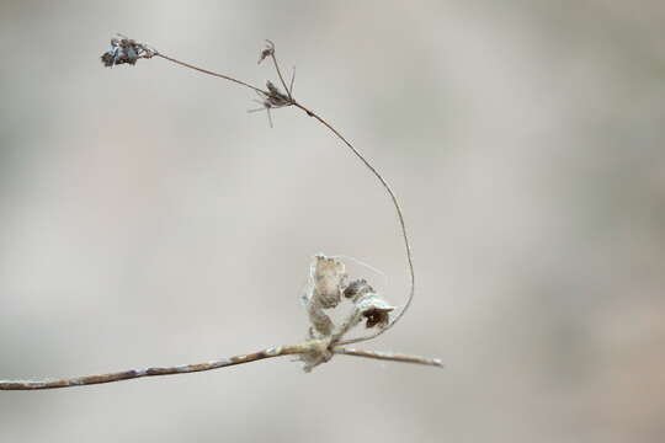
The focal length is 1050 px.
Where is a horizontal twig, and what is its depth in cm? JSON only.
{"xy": [389, 356], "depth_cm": 14.3}
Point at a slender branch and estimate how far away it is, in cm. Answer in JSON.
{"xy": [360, 156], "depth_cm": 14.9}
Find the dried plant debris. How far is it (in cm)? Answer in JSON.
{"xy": [331, 298], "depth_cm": 15.7}
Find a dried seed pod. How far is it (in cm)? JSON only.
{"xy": [126, 52], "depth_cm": 15.8}
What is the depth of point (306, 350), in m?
0.150
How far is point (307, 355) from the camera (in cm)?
15.0
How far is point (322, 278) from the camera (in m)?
0.157
